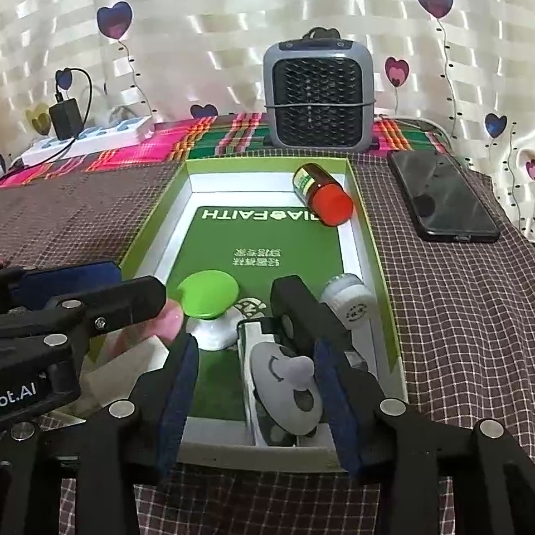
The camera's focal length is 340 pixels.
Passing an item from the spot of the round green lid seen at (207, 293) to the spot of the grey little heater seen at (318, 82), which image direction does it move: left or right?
right

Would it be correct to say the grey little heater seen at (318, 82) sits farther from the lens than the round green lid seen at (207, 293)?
yes

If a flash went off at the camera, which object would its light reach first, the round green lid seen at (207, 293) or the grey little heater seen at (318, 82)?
the round green lid

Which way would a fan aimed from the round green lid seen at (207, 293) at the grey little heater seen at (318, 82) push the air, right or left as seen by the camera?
right

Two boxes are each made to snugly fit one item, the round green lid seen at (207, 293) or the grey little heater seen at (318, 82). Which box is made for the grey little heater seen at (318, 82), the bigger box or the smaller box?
the bigger box

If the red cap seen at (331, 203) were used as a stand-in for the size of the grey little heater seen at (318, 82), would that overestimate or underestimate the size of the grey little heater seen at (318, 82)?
underestimate

